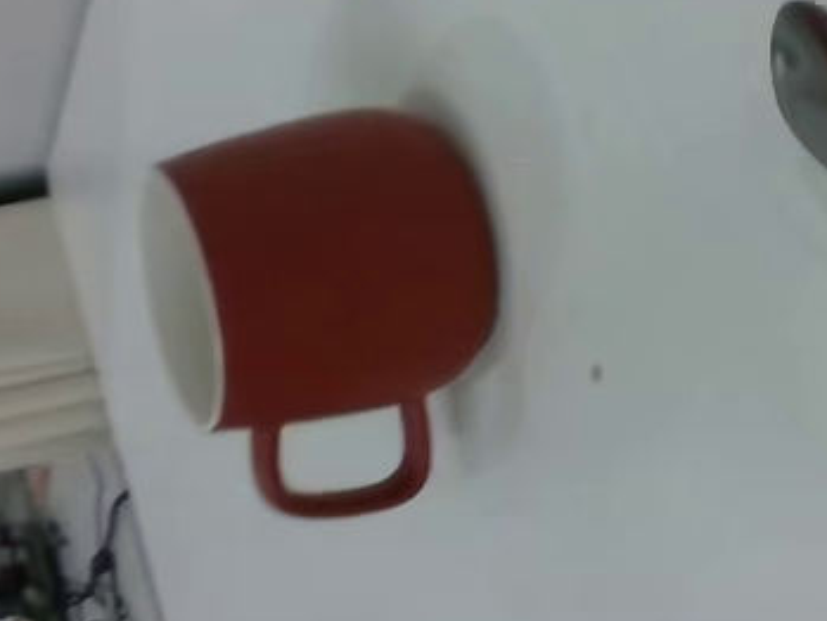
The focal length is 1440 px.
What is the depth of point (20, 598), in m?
2.006
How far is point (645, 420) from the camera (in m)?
0.375
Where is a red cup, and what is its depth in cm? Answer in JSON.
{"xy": [321, 257], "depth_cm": 39.7}
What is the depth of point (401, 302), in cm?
40.9
